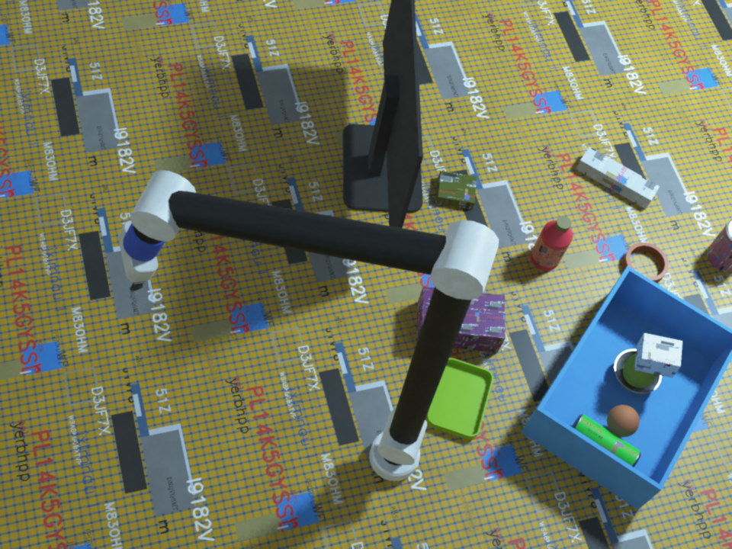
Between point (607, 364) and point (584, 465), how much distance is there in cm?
23.9

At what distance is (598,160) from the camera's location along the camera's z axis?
237.0 centimetres

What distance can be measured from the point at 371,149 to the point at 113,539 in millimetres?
941

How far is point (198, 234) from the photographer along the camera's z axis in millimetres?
2196

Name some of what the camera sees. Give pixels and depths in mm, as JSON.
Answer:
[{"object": "bottle", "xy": [552, 244], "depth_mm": 2170}]

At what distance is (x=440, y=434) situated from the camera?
2.051 metres

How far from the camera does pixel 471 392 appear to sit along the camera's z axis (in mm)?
2098

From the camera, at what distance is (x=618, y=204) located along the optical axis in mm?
2363

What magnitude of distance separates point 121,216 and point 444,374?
28.68 inches

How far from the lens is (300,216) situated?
144.2cm

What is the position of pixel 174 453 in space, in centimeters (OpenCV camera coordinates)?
(-34.9, 32.7, 196.8)

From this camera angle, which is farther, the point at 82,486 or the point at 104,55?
the point at 104,55

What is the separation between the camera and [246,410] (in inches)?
79.73

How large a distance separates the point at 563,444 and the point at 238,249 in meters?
0.750

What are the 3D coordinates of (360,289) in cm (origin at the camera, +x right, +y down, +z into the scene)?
(-1.2, 3.0, 218.1)

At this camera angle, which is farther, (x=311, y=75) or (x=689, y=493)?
(x=311, y=75)

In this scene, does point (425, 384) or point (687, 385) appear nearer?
point (425, 384)

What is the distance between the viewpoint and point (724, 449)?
2.109m
